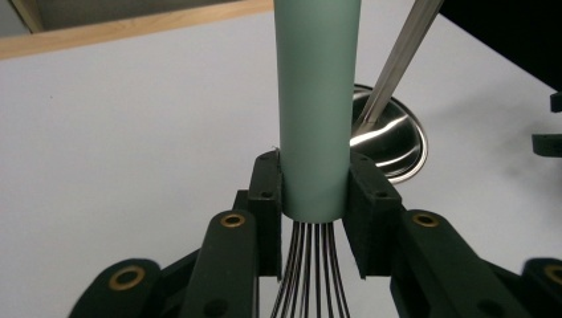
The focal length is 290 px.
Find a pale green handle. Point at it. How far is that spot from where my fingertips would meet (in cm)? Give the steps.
Where the fingertips would meet: pixel (305, 178), depth: about 11.4 cm
Pale green handle: pixel (317, 23), depth: about 7.3 cm
Ahead = object depth - fingertip depth = 7.3 - 11.4 = -4.1 cm
Right of the fingertips: about 0.0 cm
Down from the fingertips: about -4.2 cm
Distance = sqrt(ahead^2 + right^2 + down^2) = sqrt((-4.1)^2 + 0.0^2 + (-4.2)^2) = 5.9 cm
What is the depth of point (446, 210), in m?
0.278
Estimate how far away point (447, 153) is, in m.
0.320
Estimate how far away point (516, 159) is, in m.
0.326
